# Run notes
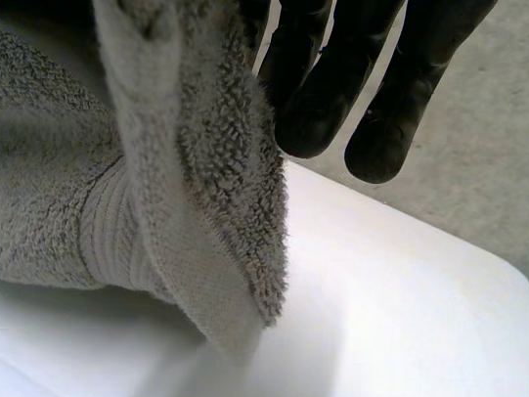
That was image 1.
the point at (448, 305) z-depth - 42.3 centimetres
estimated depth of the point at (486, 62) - 55.3 centimetres
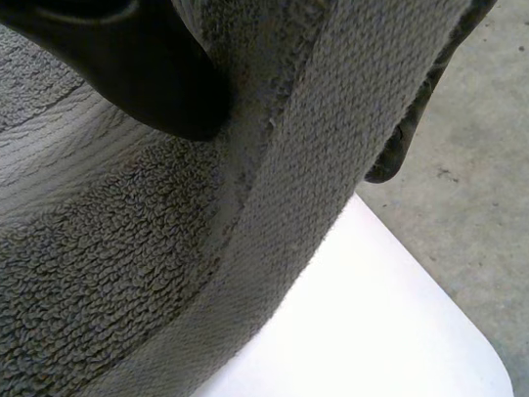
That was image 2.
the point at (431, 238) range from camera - 52.8 centimetres
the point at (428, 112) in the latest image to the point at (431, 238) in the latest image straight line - 16.9 centimetres
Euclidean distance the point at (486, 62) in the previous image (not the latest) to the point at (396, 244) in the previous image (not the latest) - 29.6 centimetres
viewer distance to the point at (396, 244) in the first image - 53.0 centimetres
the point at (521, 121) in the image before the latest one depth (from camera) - 56.4 centimetres
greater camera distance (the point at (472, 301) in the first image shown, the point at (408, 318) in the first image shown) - the point at (472, 301) in the first image shown
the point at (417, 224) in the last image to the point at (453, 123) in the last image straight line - 14.2 centimetres
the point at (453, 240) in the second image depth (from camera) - 51.6 centimetres
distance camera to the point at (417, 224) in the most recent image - 53.3 centimetres
